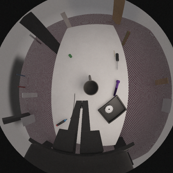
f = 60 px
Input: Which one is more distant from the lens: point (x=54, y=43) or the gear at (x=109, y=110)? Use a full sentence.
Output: Of point (x=54, y=43) and the gear at (x=109, y=110), the more distant from the viewpoint is point (x=54, y=43).
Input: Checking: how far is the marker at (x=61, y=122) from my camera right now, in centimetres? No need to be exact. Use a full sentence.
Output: The camera's distance to the marker at (x=61, y=122) comes out to 36 cm.
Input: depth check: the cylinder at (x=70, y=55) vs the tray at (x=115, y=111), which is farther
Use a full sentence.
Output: From the camera's viewpoint, the farther of the cylinder at (x=70, y=55) and the tray at (x=115, y=111) is the cylinder.
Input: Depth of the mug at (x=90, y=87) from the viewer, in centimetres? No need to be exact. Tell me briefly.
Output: The mug at (x=90, y=87) sits 36 cm from the camera.
